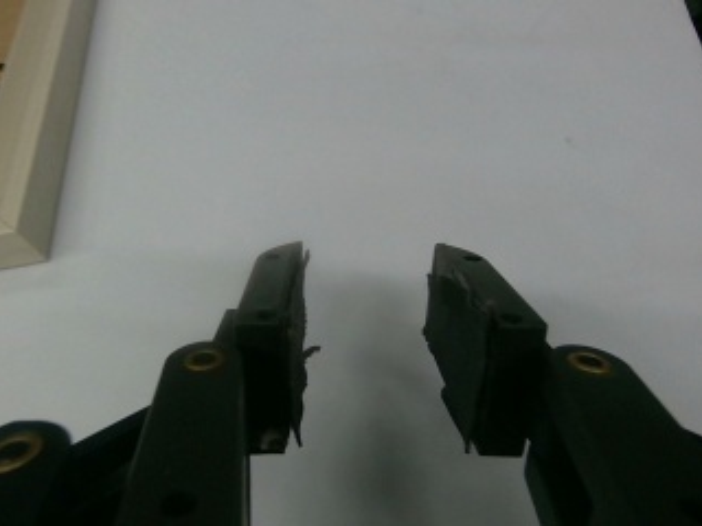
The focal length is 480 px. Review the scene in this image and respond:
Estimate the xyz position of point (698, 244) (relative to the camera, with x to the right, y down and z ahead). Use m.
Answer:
(0.110, -0.006, 0.157)

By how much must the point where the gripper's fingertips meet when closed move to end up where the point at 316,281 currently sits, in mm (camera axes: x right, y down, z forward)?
(-12, 0, 41)

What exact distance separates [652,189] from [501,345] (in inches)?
5.10

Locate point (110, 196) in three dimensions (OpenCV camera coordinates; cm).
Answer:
(-9.1, -2.5, 17.5)

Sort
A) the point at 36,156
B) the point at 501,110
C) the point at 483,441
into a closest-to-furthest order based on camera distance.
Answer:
the point at 483,441 → the point at 36,156 → the point at 501,110

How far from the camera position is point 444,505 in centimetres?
11.9

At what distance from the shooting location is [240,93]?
0.203 meters

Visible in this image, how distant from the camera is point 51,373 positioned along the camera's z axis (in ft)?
0.454

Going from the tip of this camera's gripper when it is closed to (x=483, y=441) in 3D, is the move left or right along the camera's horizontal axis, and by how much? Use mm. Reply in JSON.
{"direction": "right", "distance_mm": 20}

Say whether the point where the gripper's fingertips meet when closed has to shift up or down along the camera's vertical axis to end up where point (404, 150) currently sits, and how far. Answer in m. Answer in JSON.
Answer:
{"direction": "up", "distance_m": 0.049}

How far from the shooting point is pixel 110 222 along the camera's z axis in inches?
6.62

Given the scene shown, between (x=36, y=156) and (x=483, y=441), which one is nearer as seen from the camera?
(x=483, y=441)

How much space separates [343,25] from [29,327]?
18.5 centimetres

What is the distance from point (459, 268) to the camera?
0.091m

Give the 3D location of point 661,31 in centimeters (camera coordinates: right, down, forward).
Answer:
(13.3, -10.0, 21.3)

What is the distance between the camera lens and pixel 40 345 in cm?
14.3

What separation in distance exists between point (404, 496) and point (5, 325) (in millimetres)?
134

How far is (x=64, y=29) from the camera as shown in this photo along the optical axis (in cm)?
20.2

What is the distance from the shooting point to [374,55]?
0.698 feet

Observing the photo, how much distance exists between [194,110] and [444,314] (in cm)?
15.4

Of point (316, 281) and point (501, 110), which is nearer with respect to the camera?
point (316, 281)

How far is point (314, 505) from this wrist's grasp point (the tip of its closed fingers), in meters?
0.056

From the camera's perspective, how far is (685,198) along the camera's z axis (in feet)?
0.548

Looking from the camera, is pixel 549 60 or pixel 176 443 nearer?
pixel 176 443

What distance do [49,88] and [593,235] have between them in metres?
0.210

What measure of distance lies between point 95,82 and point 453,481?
21.8 cm

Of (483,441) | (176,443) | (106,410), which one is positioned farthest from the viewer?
(106,410)
